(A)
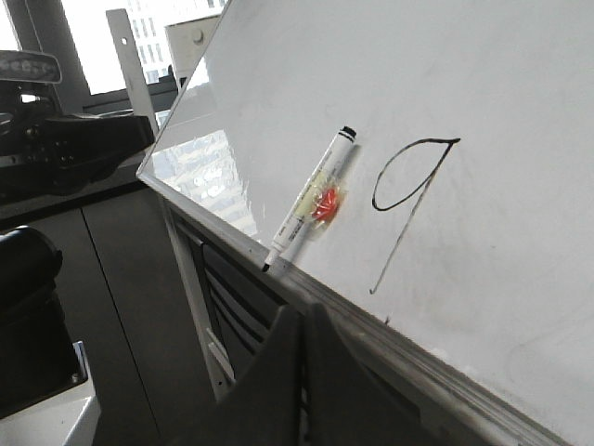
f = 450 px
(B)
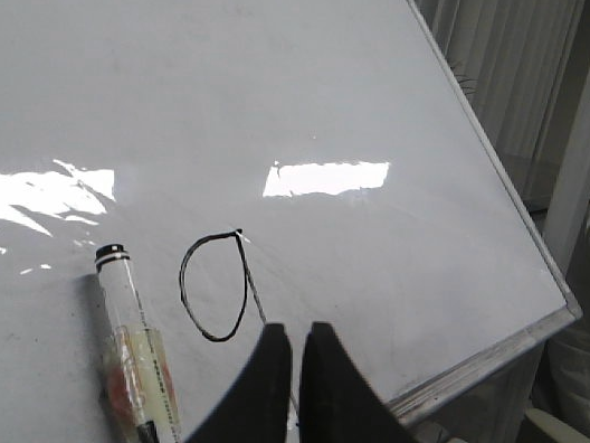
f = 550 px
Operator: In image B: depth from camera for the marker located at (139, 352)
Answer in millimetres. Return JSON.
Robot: {"estimate_mm": 234}
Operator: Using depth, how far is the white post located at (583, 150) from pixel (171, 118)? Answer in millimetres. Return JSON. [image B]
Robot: {"estimate_mm": 530}
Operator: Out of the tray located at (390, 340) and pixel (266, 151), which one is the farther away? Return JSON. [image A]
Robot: {"estimate": "pixel (266, 151)"}
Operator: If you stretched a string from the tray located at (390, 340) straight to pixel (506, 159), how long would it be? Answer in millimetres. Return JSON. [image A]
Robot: {"estimate_mm": 131}
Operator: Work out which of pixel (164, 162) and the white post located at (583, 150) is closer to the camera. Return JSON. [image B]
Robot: {"estimate": "pixel (164, 162)"}
